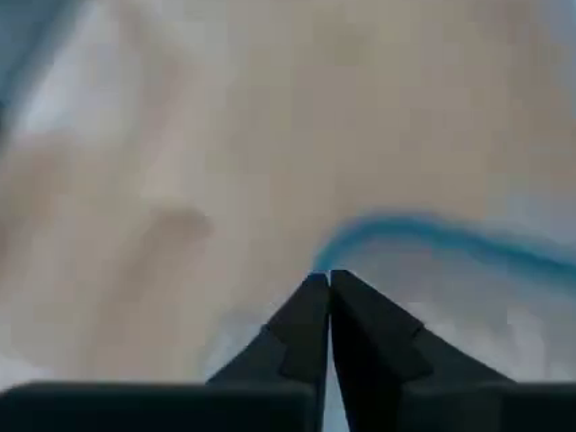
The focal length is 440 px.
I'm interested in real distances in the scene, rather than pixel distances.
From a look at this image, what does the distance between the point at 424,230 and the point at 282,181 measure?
0.191ft

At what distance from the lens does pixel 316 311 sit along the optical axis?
0.081 meters

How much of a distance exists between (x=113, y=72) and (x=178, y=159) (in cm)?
7.8

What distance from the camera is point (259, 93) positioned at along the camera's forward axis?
7.89 inches

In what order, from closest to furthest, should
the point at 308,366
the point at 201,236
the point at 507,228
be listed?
the point at 308,366 < the point at 507,228 < the point at 201,236

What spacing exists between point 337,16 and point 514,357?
16.4 centimetres

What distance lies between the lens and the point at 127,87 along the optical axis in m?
0.226

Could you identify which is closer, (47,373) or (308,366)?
(308,366)

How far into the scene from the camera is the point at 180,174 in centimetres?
19.2

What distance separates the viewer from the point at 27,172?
217 millimetres

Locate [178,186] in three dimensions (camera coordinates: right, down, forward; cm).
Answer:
(-4.7, -1.2, 18.9)

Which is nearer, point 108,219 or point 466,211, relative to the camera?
point 466,211

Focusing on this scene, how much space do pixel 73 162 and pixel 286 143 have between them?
10.7 cm

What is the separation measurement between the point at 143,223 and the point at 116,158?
1.63 inches

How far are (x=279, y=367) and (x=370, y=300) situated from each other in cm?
3.1

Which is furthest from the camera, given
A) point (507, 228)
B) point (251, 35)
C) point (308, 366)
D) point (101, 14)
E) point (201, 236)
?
point (101, 14)

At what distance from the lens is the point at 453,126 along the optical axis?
168 millimetres

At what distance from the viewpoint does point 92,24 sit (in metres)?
0.258

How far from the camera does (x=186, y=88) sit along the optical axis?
214 mm

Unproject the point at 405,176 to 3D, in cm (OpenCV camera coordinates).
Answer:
(4.4, -1.5, 16.4)

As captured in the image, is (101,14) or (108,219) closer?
(108,219)

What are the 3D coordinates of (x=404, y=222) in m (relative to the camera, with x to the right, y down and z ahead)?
(0.041, 0.002, 0.156)

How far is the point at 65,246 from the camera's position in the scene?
19.0 centimetres
